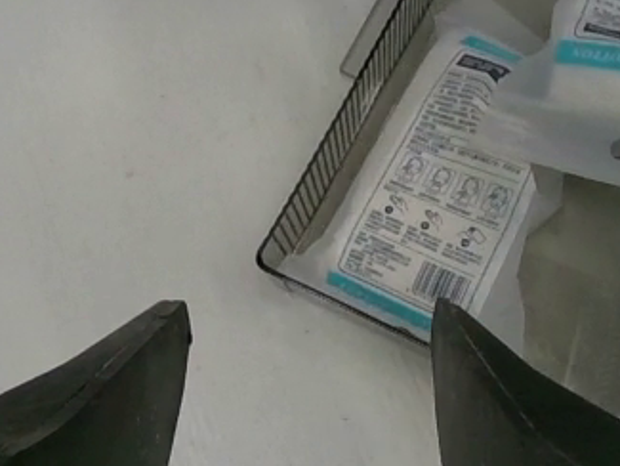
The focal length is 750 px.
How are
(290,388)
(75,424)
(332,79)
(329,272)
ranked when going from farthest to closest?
(332,79) > (290,388) > (329,272) > (75,424)

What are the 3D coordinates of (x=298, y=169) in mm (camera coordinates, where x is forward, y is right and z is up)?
(349, -5, 30)

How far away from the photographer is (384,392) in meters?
0.32

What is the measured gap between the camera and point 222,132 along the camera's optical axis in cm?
35.6

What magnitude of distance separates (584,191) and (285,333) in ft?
0.49

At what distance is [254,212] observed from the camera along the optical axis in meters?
0.34

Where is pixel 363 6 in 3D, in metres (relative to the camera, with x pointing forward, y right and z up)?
(0.365, 0.026, 0.110)

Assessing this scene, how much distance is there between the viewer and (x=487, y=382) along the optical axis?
0.10m

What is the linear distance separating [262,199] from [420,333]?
107mm

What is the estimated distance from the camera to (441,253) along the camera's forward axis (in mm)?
280

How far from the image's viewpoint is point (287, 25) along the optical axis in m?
0.37

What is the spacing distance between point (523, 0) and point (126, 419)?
0.32 m

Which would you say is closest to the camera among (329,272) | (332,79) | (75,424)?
(75,424)

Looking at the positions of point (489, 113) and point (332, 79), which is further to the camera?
point (332, 79)

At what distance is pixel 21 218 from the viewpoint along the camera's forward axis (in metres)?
0.35

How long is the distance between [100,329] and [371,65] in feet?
0.56

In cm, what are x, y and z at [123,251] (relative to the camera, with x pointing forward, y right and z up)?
(34.6, -8.5, -0.8)

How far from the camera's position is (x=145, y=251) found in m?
0.34

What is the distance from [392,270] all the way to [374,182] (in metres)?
0.04

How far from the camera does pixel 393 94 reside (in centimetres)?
34.5

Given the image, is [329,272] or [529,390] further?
[329,272]

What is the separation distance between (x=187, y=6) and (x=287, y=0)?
4.9cm

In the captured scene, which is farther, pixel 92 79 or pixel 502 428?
pixel 92 79
